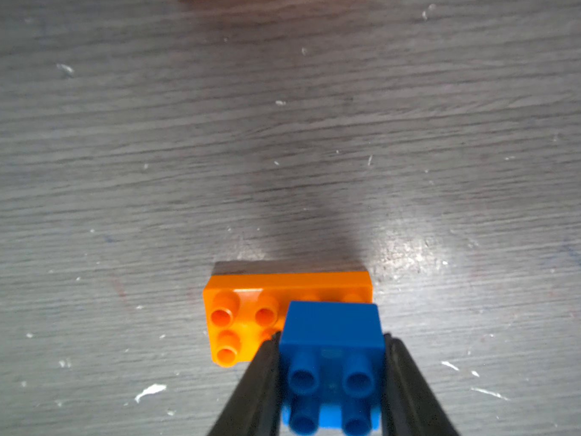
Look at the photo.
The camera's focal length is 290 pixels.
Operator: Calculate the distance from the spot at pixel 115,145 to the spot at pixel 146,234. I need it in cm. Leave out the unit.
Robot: 3.1
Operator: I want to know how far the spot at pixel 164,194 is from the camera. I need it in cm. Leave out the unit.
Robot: 10.9
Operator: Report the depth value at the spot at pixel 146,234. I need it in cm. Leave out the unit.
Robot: 11.5
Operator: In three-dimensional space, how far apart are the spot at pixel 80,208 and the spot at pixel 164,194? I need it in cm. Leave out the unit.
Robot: 3.1
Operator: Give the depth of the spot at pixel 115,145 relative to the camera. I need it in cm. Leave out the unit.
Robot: 10.4
